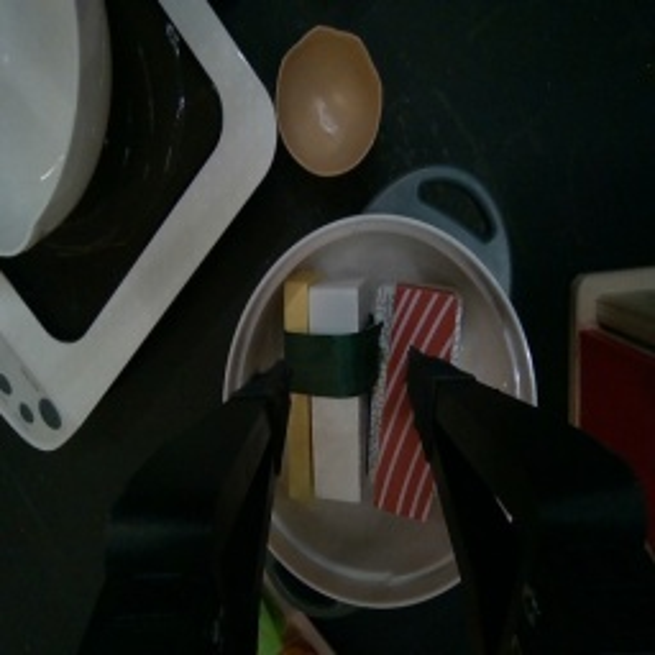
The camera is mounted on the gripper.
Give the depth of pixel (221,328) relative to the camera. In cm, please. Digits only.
22.0
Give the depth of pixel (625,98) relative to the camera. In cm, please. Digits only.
19.5
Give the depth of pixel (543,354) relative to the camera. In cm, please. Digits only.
20.9
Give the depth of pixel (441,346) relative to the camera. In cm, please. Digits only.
16.7
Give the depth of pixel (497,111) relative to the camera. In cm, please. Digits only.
20.0
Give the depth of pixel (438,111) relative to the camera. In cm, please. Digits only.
20.3
